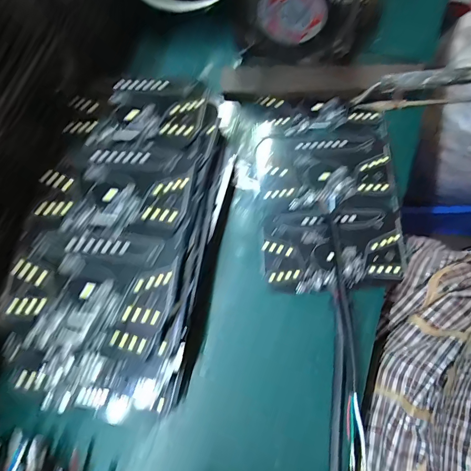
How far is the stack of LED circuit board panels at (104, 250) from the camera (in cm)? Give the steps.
Endpoints: (177, 79), (106, 422)
Actual span ≈ 30.6 cm
Span in pixels = √((177 − 106)² + (422 − 79)²) = 350 px
Focal length ≈ 340 px
Depth = focal length × actual span / span in pixels = 340 × 30.6 / 350 = 29.7 cm
